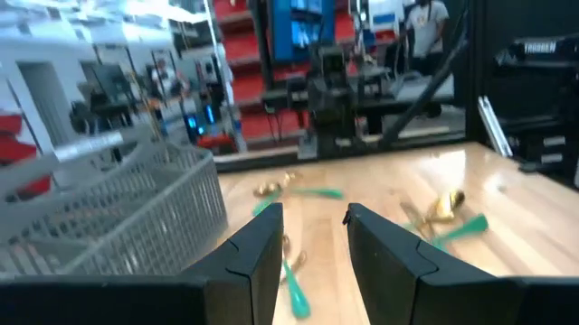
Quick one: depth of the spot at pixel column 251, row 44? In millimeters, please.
Roughly 2585mm from the viewpoint.
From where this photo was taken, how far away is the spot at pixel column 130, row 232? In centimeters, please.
I'd say 29.6cm.
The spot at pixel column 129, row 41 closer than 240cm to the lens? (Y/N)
N
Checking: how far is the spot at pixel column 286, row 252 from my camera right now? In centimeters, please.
The camera is 41.9cm from the spot at pixel column 286, row 252.
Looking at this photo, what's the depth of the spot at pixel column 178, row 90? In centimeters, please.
It's about 403.7cm away.
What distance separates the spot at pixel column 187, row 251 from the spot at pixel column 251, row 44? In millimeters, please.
I'd say 2504mm.
